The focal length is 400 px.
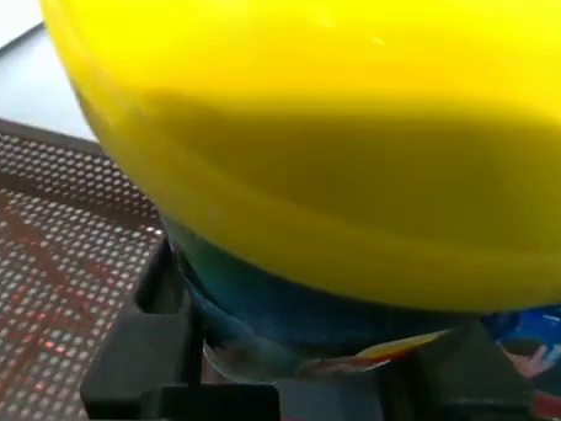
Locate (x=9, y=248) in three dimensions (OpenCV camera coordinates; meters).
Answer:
(-0.278, 0.039, 0.392)

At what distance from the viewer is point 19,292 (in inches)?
14.47

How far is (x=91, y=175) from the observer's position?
430 millimetres

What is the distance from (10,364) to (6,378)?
0.011 m

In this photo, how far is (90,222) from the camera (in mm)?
426

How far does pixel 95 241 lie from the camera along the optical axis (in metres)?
0.416

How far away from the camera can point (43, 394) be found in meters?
0.318

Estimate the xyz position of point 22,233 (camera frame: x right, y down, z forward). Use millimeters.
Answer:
(-271, 24, 404)

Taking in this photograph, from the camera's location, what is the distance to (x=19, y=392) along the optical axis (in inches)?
12.46

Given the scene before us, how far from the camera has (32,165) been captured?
42.2cm

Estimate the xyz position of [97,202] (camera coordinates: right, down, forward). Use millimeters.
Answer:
(-203, -9, 437)

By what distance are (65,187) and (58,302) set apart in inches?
5.17

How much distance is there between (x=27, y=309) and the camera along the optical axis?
0.360 m

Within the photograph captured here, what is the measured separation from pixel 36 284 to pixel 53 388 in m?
0.105

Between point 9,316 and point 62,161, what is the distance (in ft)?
0.551

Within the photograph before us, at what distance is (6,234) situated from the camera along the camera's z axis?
399 millimetres

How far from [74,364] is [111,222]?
15.3cm
